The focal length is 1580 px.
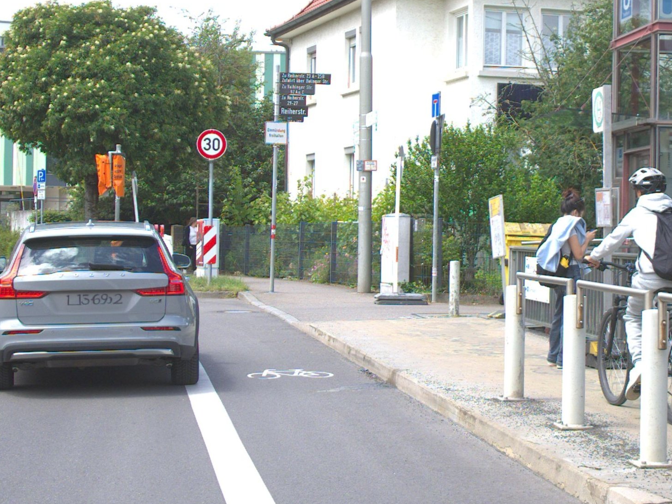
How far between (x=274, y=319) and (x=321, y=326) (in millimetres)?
2393

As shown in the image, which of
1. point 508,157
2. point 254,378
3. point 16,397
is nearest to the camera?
point 16,397

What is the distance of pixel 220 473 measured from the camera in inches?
364

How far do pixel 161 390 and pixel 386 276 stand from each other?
17.3 meters

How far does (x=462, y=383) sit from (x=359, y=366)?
279 cm

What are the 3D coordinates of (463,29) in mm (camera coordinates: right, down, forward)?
(3183, -5515, 39461)

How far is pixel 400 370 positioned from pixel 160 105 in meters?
27.2

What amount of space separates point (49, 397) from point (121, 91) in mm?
27274

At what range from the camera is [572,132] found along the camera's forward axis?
2978 cm

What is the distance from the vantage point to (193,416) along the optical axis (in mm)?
11703

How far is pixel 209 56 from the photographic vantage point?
42.9 m

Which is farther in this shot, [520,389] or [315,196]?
[315,196]

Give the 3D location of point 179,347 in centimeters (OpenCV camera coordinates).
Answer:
(-127, 77, 1288)

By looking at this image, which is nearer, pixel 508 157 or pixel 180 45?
pixel 508 157

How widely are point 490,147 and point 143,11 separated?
16047 mm

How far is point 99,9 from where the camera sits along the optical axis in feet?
134

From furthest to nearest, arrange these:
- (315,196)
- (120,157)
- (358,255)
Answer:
(315,196)
(120,157)
(358,255)

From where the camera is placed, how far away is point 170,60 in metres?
40.8

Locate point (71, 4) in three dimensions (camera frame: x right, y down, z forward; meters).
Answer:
(-6.95, -6.45, 41.49)

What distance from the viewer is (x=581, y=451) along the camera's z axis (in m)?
9.10

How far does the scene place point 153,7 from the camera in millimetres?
41962

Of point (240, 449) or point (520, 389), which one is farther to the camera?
point (520, 389)

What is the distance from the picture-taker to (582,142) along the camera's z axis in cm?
2834
